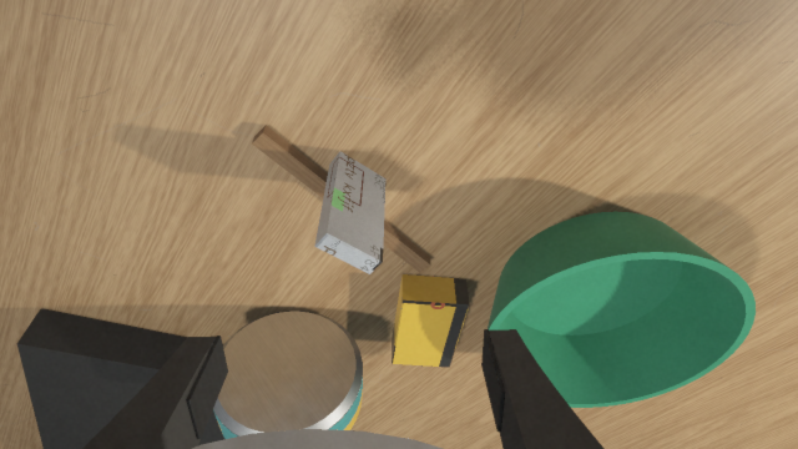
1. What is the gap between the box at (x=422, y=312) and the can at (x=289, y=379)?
approximately 0.8 inches
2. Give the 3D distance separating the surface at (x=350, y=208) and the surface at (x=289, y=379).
approximately 4.6 inches
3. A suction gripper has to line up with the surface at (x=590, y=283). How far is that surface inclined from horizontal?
approximately 0°
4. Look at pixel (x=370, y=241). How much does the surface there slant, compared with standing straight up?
approximately 0°
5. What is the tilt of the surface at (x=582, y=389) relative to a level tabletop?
approximately 72°
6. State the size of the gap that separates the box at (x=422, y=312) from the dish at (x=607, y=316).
approximately 0.5 inches
